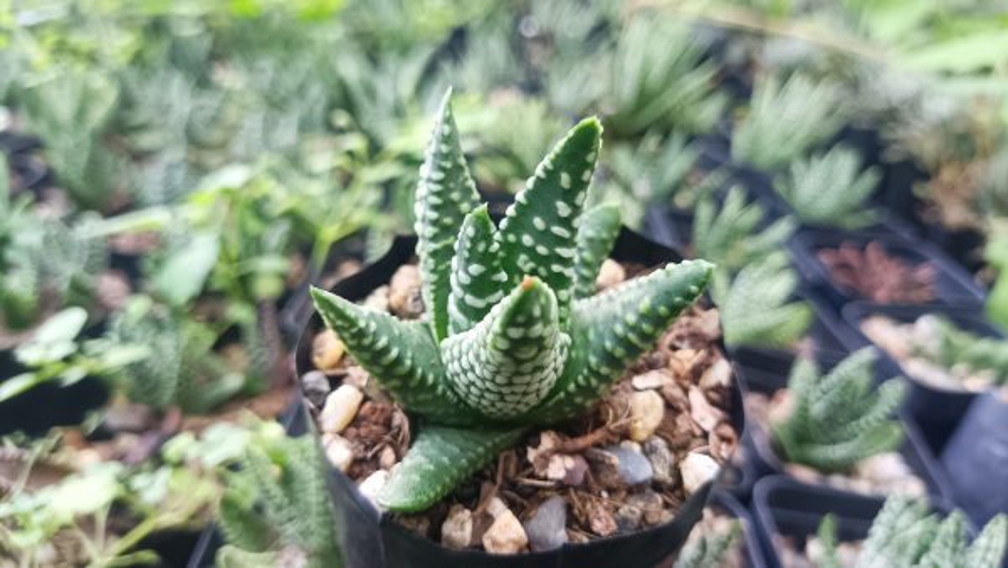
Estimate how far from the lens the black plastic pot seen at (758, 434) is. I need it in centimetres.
roughly 28.1 cm

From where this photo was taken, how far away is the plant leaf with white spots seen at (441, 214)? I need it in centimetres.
roughly 16.5 cm

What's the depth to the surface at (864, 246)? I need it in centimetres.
roughly 39.2 cm

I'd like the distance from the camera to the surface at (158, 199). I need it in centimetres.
roughly 30.0 cm

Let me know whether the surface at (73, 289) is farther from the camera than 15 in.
no

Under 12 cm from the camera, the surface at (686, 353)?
no

